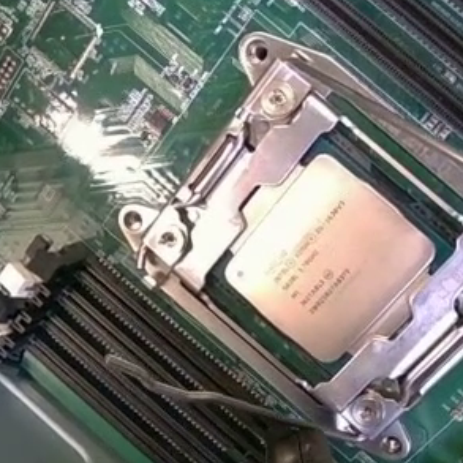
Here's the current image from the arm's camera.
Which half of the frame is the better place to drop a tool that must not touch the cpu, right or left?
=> left
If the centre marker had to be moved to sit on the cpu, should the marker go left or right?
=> right
